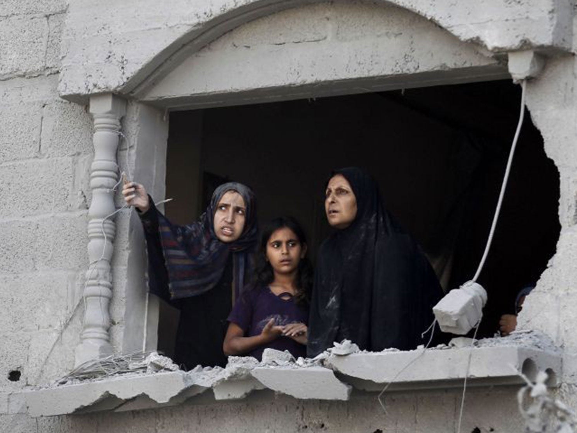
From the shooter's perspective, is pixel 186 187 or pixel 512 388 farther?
pixel 186 187

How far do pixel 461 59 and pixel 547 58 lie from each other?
13.6 inches

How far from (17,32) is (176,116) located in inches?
122

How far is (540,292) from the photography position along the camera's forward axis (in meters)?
11.8

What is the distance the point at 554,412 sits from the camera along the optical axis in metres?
9.32

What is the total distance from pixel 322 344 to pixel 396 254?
0.46 metres

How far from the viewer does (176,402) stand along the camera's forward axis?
1227 cm

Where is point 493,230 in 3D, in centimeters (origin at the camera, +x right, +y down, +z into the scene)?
(73, 5, 1191)

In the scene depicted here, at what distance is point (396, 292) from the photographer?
12.5 metres

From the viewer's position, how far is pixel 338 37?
495 inches

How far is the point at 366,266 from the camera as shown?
12698 mm

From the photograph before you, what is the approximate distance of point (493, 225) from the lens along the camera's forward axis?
38.3 feet

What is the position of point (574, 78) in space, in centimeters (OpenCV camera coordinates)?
(102, -49, 1194)

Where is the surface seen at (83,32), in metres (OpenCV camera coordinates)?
(-0.80, -0.72, 13.15)

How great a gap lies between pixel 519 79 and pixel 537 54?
0.11 m

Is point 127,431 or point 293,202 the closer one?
point 127,431

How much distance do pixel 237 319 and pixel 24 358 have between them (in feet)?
2.76

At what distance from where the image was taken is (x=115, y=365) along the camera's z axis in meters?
12.5

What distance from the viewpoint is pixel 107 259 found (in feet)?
42.2

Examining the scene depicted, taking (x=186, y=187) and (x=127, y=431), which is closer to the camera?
(x=127, y=431)

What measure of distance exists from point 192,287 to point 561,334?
204 centimetres
